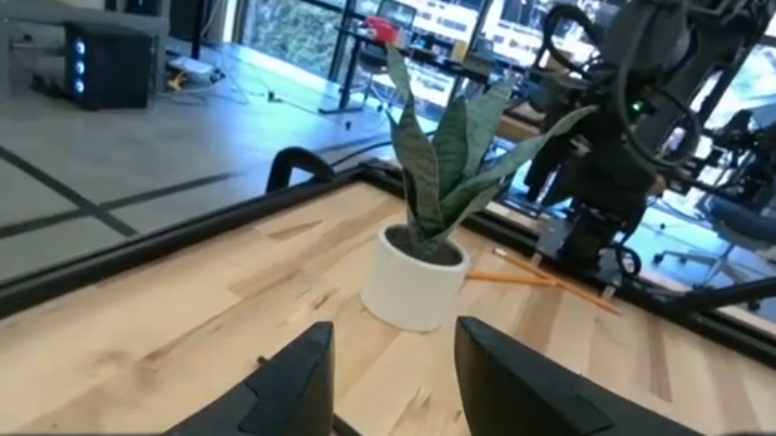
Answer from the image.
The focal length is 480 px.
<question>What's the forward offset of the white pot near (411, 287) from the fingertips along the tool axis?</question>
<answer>approximately 12.7in</answer>
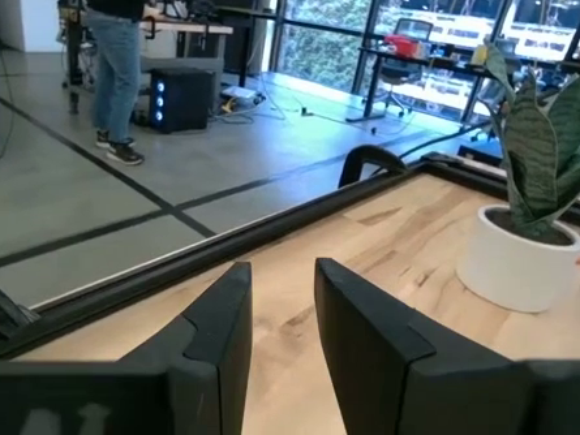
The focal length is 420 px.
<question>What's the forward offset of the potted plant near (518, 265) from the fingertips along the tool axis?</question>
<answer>approximately 10.3in</answer>
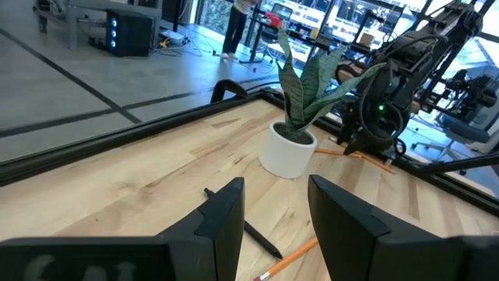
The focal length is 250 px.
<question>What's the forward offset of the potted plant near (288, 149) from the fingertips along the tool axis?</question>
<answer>approximately 12.6in</answer>
